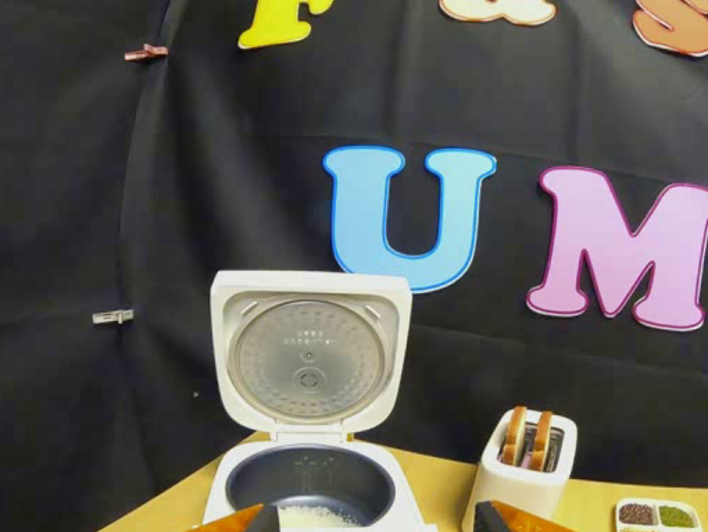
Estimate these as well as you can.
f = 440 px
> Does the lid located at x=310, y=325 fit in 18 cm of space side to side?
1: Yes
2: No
2
